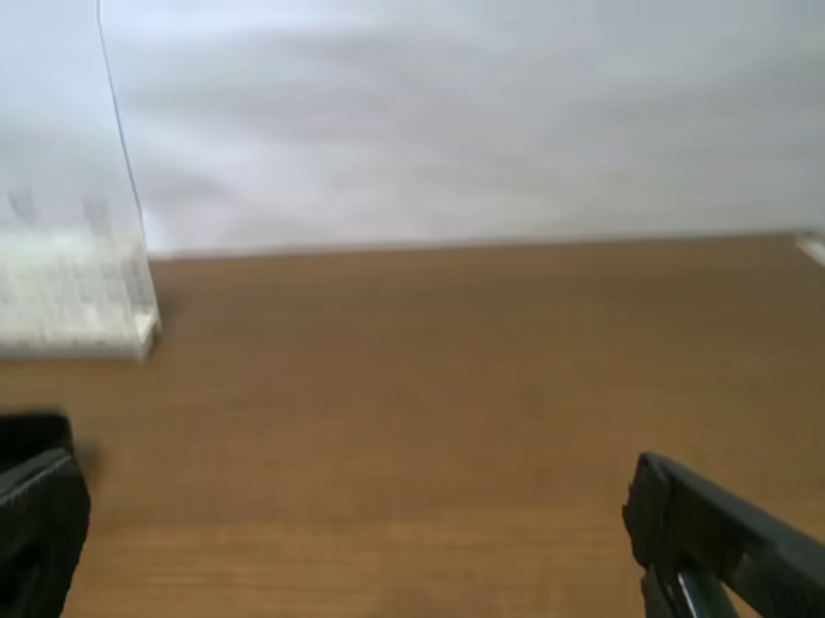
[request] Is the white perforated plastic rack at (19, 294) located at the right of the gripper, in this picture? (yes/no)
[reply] no
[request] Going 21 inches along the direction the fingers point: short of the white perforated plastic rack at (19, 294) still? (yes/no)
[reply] no
